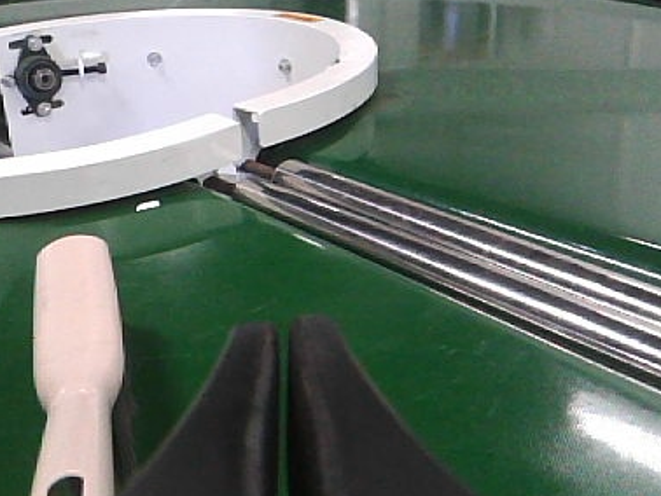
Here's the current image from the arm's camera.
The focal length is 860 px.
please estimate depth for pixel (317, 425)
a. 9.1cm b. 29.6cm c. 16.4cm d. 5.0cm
a.
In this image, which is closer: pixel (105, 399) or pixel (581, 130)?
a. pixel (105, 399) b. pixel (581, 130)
a.
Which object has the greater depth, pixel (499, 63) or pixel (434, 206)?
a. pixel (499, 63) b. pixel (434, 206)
a.
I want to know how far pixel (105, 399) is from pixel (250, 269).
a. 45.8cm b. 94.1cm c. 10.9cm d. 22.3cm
d.
